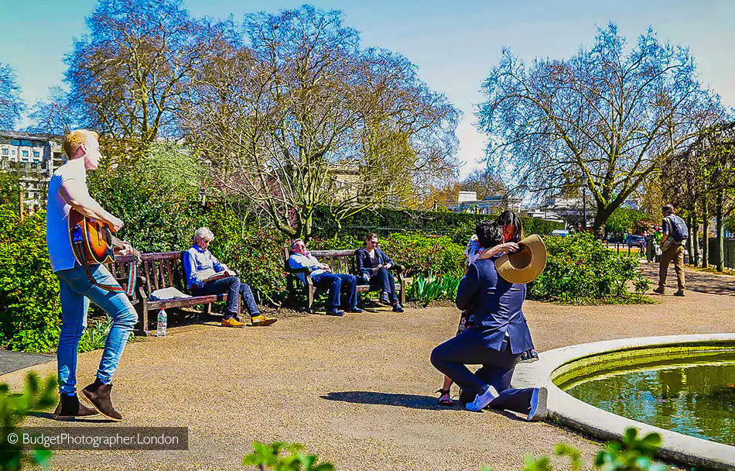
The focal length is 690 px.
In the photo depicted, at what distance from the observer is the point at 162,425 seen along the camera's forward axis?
427 centimetres

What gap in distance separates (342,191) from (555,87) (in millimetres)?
10658

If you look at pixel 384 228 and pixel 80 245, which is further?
pixel 384 228

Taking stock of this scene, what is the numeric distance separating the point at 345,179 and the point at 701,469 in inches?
579

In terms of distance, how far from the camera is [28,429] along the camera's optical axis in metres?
3.93

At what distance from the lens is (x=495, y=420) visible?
459 cm

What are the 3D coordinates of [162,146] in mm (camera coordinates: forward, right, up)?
(21047, -6306, 2743)

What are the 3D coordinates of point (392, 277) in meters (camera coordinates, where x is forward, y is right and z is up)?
(10.62, 0.39, -0.65)

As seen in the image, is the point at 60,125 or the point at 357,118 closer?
the point at 357,118

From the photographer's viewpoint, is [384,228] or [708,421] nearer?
[708,421]

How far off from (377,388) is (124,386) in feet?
6.44

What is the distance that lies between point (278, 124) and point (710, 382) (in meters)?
11.2

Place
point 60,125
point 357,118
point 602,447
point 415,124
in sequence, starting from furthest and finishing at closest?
1. point 60,125
2. point 415,124
3. point 357,118
4. point 602,447

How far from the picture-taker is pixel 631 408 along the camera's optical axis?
540 centimetres

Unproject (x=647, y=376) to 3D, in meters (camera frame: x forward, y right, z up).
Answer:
(6.58, 2.69, -1.35)

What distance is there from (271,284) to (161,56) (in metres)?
17.1

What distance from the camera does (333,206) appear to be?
17.8m

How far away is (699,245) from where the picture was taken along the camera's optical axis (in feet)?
118

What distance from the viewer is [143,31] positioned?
79.9 feet

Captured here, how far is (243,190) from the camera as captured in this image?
15.1 metres

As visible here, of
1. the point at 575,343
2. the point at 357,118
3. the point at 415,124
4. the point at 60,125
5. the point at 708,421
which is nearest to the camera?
the point at 708,421

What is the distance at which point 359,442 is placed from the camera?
405 cm

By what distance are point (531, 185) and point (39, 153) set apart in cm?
2040
